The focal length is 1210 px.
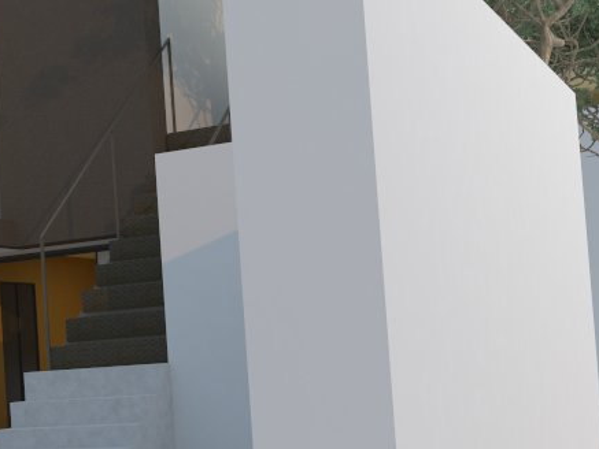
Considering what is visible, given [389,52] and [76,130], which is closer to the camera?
[389,52]

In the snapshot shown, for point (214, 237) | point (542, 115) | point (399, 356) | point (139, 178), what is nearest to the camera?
point (399, 356)

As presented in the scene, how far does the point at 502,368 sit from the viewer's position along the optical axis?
524cm

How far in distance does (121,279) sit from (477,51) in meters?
5.11

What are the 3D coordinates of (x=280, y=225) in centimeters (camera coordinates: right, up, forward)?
(-6, 0, 397)

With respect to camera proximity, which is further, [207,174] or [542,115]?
[207,174]

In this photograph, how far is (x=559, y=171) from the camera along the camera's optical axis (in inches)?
278

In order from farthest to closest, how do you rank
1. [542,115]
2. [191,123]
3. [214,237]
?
[191,123] > [214,237] > [542,115]

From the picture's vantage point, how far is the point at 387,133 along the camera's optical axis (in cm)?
402

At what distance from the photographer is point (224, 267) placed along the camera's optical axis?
8.48 m

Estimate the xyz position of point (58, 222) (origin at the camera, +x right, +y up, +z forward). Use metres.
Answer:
(-2.32, 0.03, 11.52)

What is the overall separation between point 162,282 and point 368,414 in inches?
227

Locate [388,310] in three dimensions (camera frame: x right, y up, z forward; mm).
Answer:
(278, -271, 3843)

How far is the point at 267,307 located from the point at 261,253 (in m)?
0.18

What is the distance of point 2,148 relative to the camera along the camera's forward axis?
11821 millimetres

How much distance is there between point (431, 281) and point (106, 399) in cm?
452

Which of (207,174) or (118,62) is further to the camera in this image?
(118,62)

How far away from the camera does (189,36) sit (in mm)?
12205

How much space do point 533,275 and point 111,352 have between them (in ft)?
12.8

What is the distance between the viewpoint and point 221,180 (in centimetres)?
854

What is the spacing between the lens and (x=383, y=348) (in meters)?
3.81

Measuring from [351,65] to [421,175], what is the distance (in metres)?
0.61

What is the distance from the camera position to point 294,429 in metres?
3.90
